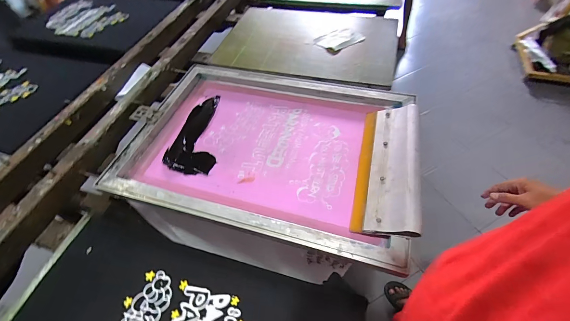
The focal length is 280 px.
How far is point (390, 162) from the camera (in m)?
0.582
